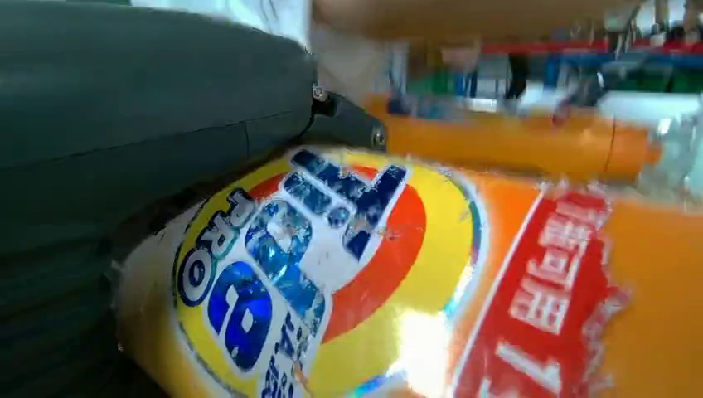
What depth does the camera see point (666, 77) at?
78.1 in.

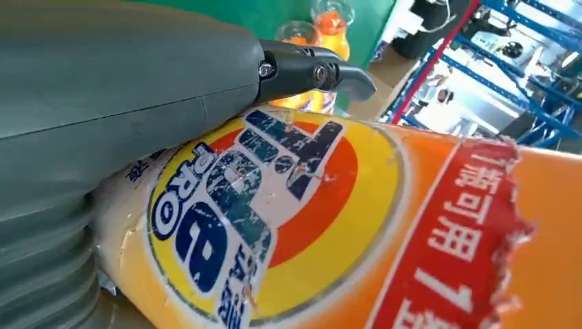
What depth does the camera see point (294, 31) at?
16.0 in.

